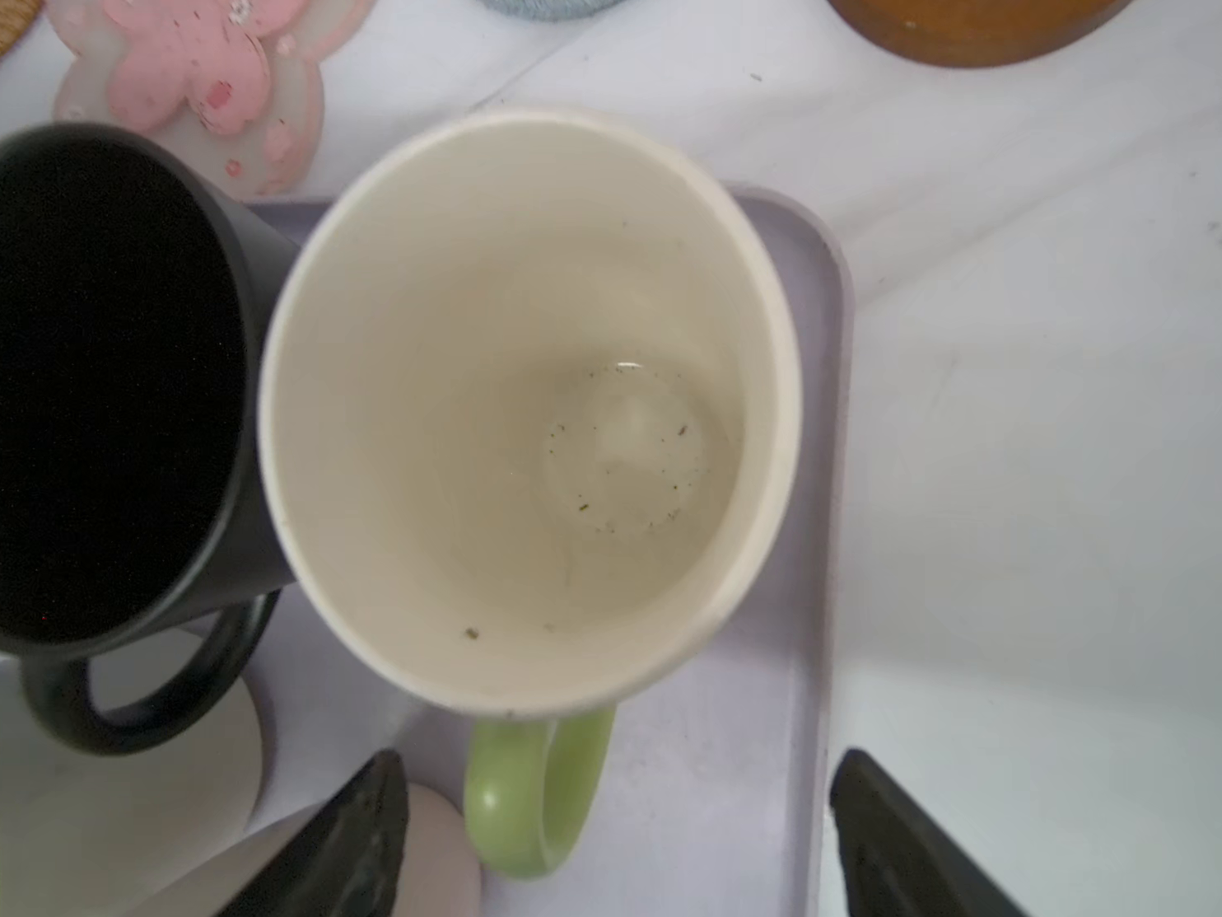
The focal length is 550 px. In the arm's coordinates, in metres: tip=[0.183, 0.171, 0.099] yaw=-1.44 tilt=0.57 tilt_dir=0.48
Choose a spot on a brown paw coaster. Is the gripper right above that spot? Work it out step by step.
Brown paw coaster: pixel (972, 35)
Spot straight below the gripper: (665, 653)
Gap right in the image ≈ 0.093 m
Gap up in the image ≈ 0.170 m
Image right, in the arm's axes = (cos(yaw), sin(yaw)) = (cos(-1.44), sin(-1.44)) = (0.130, -0.991)
Image up, in the arm's axes = (-sin(yaw), cos(yaw)) = (0.991, 0.130)
Move = gap right × image right + gap up × image up = 0.093 × (0.130, -0.991) + 0.170 × (0.991, 0.130) = (0.181, -0.070) m
New position = tip + move = (0.183, 0.171) + (0.181, -0.070) = (0.364, 0.101) m
Length of the move = √(0.181² + (-0.070)²) = 0.194 m
Lined up (within 0.02 m)? 0.194 ≥ 0.02, so no
